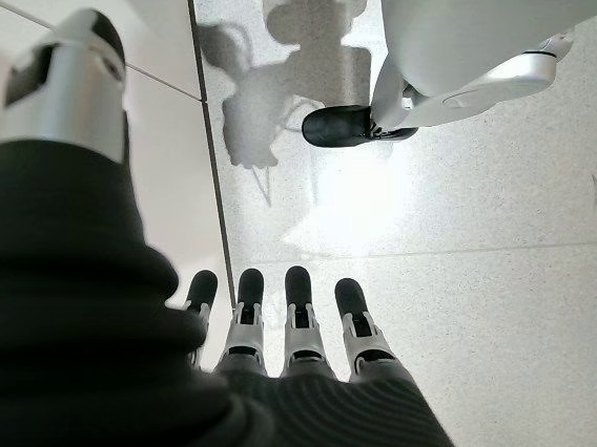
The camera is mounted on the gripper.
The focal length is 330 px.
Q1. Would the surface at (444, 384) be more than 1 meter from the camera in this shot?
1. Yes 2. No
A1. 2

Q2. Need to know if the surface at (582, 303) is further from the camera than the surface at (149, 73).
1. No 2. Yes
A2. 2

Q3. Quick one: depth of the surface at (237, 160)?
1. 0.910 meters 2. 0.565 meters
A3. 2

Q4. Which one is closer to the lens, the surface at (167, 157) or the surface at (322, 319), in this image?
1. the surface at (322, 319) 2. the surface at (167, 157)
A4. 2

